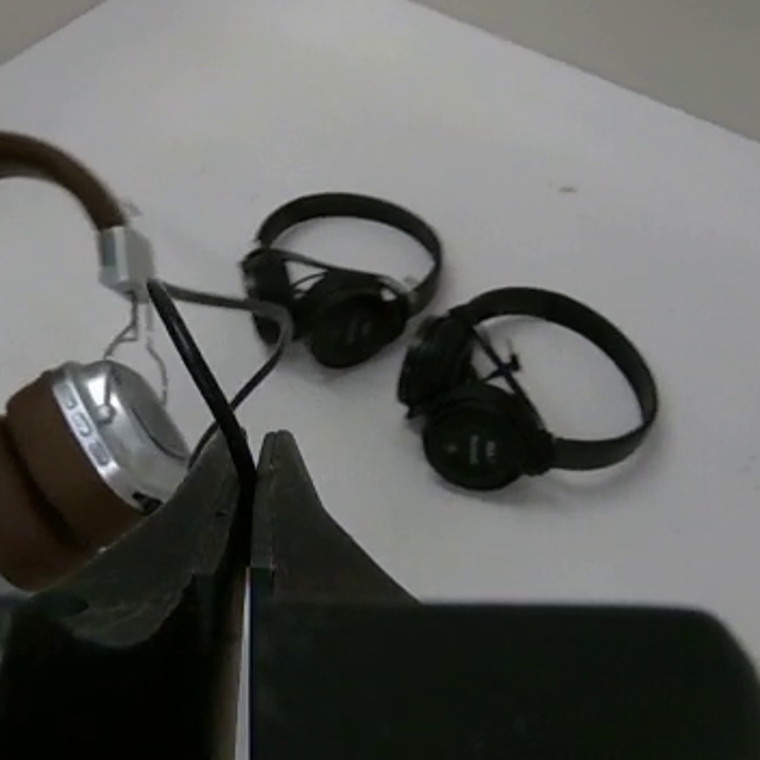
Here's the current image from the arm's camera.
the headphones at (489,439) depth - 52.3 centimeters
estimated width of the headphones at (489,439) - 16.9 centimeters
